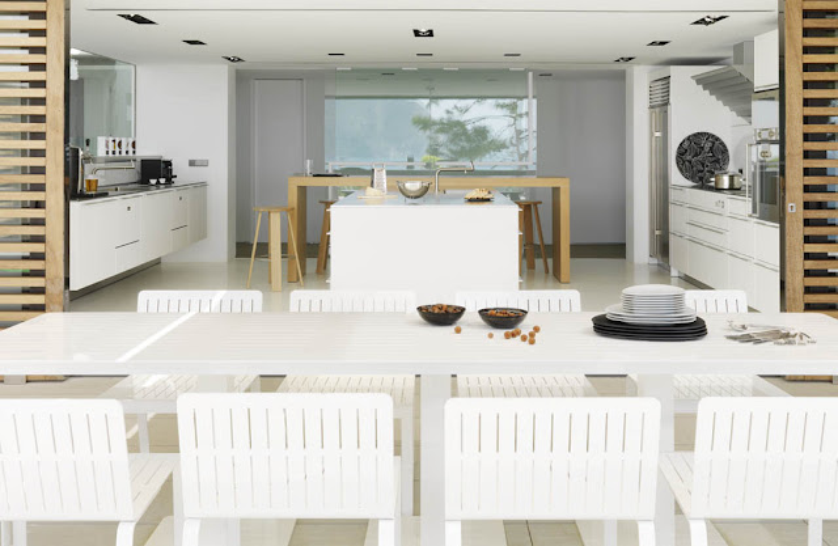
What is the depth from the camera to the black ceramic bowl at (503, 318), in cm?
302.1
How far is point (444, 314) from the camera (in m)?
3.146
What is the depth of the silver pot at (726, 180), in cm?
888.3
